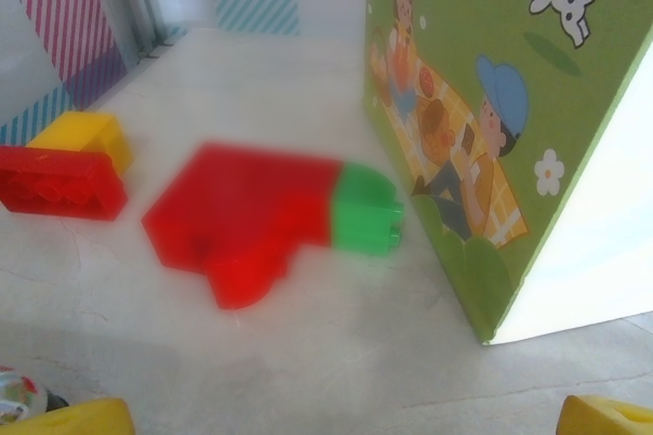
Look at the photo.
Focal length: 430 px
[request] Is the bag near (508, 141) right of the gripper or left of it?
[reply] Right.
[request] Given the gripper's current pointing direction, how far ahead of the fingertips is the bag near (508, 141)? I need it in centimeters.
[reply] 7.6 centimetres.
